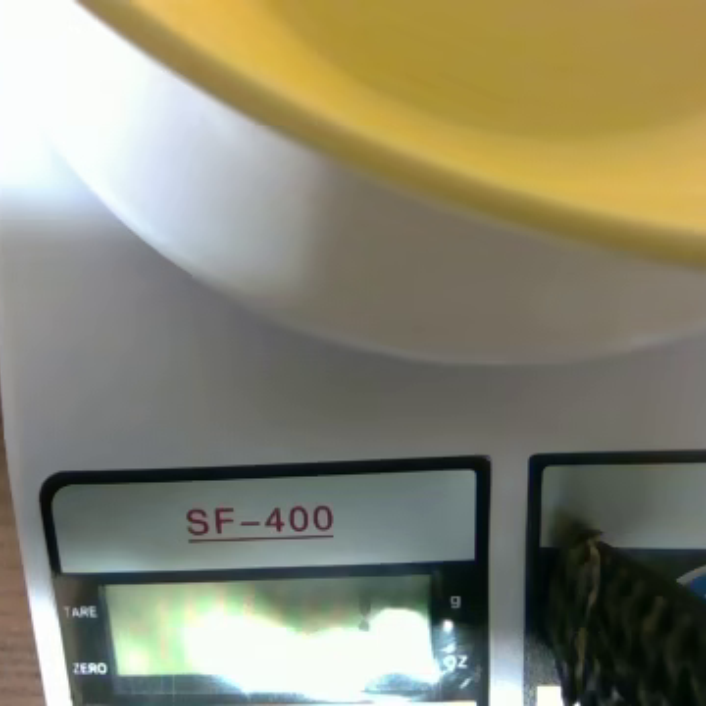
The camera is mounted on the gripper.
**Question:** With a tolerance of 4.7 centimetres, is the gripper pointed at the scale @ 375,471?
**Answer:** Yes.

